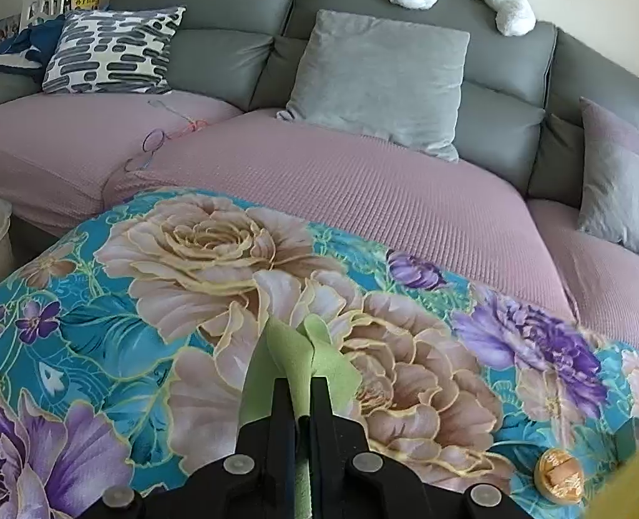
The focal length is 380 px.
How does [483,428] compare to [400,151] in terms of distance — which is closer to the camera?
[483,428]

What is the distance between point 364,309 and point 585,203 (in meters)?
0.70

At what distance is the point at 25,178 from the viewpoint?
0.61m

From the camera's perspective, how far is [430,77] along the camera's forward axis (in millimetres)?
794

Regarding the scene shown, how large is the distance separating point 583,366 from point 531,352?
79 millimetres

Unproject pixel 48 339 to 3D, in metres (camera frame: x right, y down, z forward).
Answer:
(-0.209, 0.058, 0.238)

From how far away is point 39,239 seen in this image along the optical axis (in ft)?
2.14

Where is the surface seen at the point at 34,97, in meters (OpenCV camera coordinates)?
(-0.811, -0.497, 0.815)

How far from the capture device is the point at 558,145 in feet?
2.79

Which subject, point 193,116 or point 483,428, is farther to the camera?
point 193,116

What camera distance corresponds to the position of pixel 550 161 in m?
0.86

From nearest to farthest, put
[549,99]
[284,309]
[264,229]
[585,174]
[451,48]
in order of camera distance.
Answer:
[284,309]
[264,229]
[585,174]
[451,48]
[549,99]

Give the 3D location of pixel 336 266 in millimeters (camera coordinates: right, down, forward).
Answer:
(17, 7, 392)

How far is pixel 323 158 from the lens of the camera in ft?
2.10

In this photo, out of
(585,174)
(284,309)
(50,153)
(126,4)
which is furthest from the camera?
(126,4)

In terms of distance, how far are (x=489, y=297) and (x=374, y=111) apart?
525 mm

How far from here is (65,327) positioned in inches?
9.92

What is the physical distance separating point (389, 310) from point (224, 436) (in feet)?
0.64

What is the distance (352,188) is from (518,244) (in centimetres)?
27.7

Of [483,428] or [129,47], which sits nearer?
[483,428]

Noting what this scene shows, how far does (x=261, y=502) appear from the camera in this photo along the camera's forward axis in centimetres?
6.2

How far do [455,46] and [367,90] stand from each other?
290 mm

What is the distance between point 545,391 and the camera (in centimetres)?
30.5
